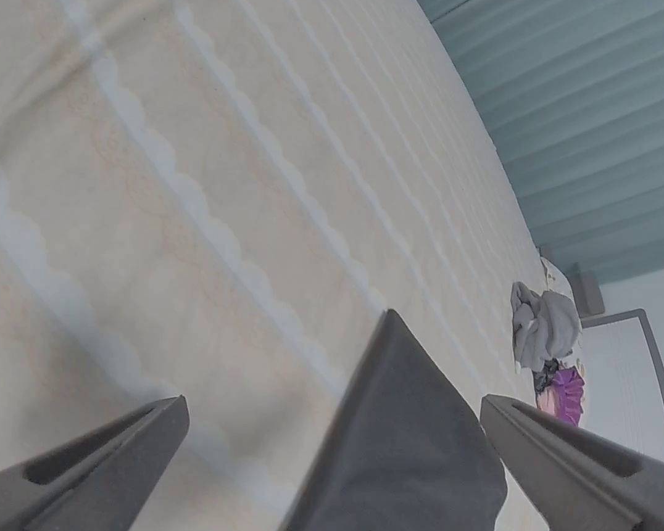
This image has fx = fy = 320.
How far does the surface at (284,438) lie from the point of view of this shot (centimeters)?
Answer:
16 centimeters
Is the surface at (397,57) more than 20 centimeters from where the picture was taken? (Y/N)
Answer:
Y
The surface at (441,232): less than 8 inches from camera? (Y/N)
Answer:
N
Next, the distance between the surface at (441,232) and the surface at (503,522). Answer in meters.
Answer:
0.45 meters
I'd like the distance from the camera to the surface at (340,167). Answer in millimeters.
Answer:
258 millimeters
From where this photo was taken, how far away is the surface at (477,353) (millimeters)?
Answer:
397 millimeters
